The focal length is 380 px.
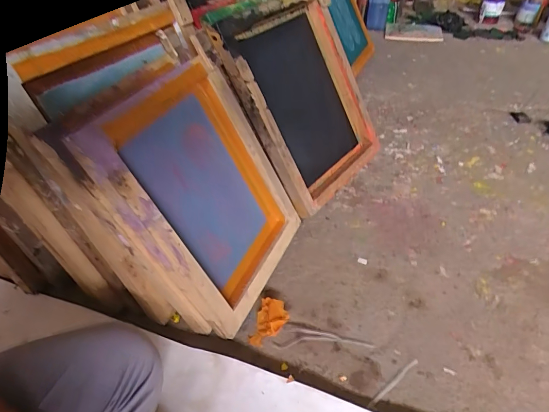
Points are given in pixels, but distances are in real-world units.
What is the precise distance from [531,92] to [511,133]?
0.974ft

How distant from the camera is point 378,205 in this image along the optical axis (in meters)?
0.911

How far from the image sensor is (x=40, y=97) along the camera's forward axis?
541mm

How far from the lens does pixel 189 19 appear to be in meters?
0.681

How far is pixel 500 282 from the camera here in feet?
2.402

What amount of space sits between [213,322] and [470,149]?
0.841m

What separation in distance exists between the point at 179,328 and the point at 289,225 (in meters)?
0.294

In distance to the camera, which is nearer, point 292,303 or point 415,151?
point 292,303

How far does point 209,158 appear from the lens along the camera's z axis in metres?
0.704

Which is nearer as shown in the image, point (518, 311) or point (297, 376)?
point (297, 376)

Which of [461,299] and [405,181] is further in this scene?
[405,181]

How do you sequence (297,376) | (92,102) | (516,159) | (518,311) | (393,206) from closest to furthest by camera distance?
(92,102)
(297,376)
(518,311)
(393,206)
(516,159)

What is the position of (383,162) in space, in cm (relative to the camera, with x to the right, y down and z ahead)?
(29.5, -11.8, 101.7)

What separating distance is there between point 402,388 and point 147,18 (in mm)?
725

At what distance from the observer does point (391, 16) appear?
1.646 m

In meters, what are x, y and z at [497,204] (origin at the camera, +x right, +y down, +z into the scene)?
(0.526, -0.003, 0.886)

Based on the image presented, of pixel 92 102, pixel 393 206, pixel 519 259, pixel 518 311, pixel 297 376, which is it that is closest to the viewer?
pixel 92 102

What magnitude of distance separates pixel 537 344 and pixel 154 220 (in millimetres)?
671

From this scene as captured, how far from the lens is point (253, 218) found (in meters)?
0.726

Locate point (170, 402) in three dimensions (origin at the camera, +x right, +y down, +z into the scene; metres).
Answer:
(-0.158, 0.300, 0.571)

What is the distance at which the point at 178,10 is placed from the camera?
0.669 meters

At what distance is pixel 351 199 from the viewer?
930 mm

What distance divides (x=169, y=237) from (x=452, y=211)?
2.146 feet
